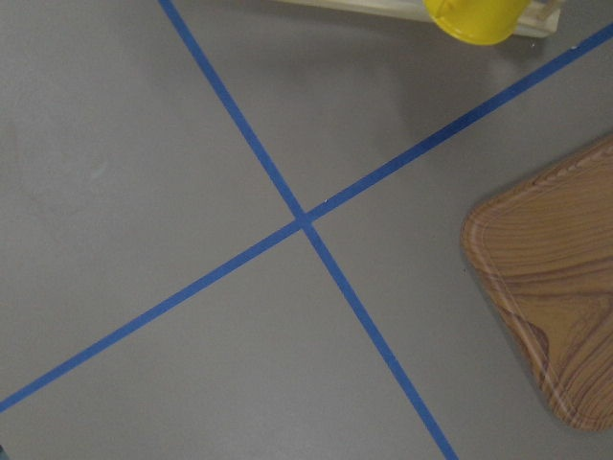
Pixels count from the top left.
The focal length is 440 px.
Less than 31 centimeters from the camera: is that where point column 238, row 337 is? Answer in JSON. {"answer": false}
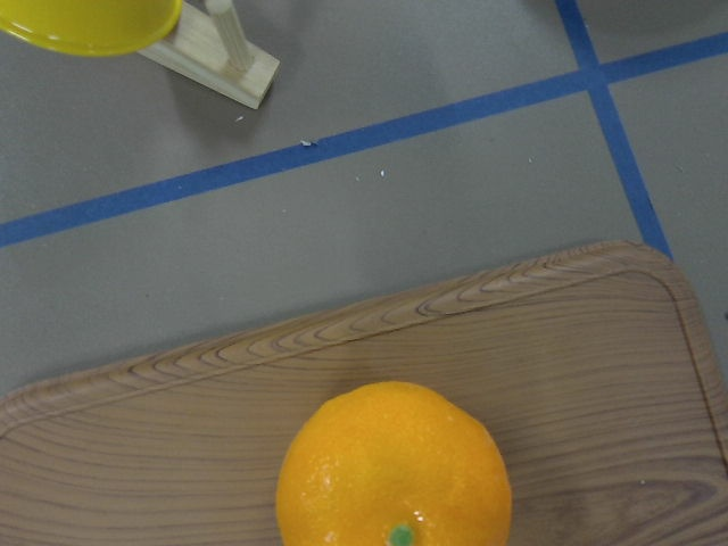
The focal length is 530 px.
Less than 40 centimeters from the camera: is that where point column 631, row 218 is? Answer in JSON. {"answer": true}
